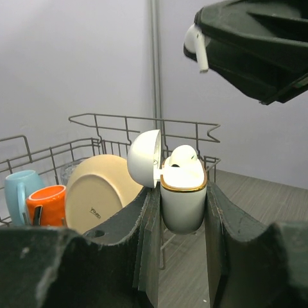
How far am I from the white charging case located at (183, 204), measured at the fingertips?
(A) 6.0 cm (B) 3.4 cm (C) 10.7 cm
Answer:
B
